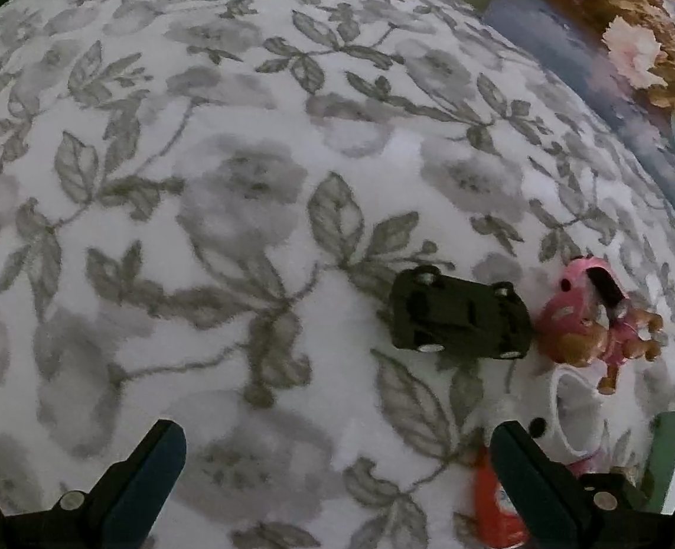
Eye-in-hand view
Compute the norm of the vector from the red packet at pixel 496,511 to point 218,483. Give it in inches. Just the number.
4.9
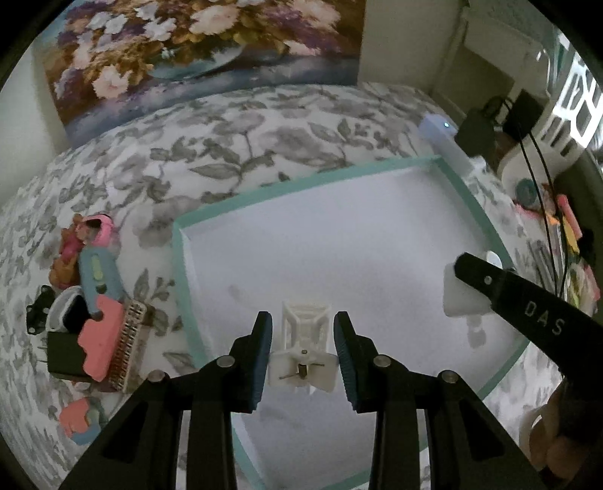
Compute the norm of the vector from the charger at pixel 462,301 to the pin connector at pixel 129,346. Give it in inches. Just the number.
9.7
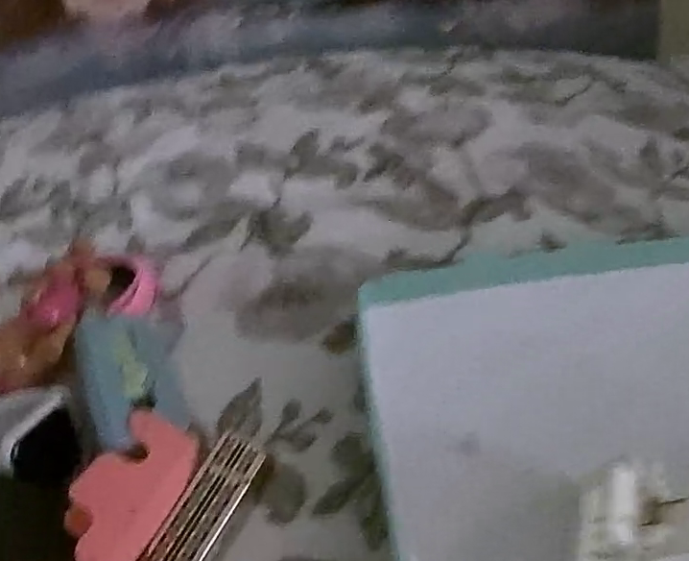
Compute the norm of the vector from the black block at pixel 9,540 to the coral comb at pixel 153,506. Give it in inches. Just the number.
2.0
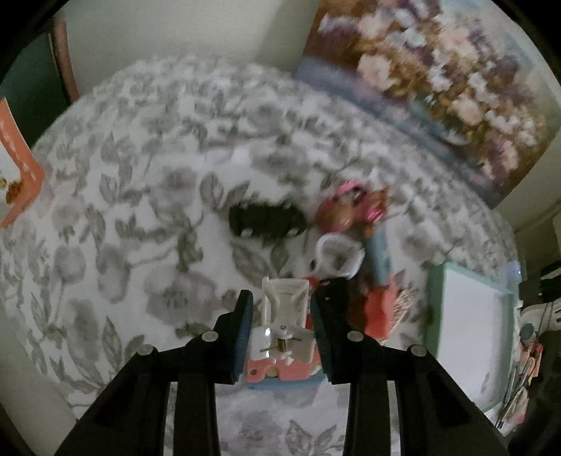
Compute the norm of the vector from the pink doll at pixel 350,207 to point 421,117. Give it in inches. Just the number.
12.9
